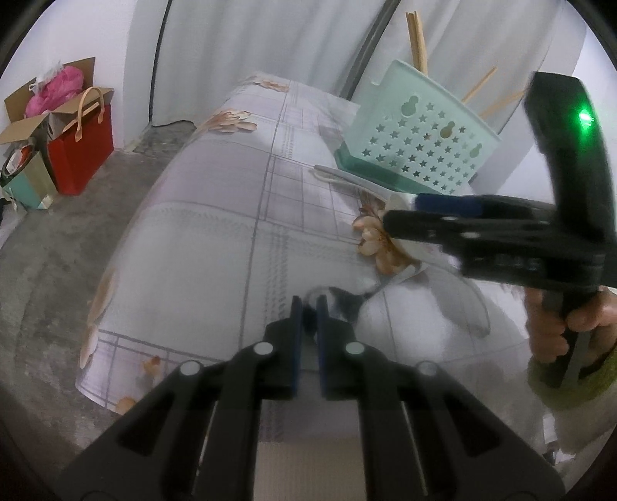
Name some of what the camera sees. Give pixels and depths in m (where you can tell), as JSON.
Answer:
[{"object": "table", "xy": [216, 247], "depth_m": 0.136}, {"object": "red gift bag", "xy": [83, 150]}]

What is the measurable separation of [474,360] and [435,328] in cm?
5.5

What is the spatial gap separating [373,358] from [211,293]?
0.285 ft

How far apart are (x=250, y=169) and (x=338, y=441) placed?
0.210m

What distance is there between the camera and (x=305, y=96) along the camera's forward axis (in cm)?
45.2

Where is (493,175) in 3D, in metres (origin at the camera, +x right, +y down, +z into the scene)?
(1.181, -0.449, 1.143)

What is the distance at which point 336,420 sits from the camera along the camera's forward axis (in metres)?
0.095

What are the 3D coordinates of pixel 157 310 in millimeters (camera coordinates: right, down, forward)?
(-76, 33, 98)

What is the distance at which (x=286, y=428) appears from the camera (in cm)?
8.6

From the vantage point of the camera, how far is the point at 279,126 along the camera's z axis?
28.3 cm

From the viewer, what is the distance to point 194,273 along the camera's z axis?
0.392 feet

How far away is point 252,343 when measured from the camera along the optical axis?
108mm

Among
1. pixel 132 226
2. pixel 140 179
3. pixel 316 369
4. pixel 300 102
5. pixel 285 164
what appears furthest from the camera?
pixel 140 179

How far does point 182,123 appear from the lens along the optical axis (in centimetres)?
108.6

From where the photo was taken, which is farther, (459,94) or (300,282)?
(459,94)

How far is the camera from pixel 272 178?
0.661 feet

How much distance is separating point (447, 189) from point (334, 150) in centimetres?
16.5

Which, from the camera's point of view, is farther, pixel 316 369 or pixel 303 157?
pixel 303 157
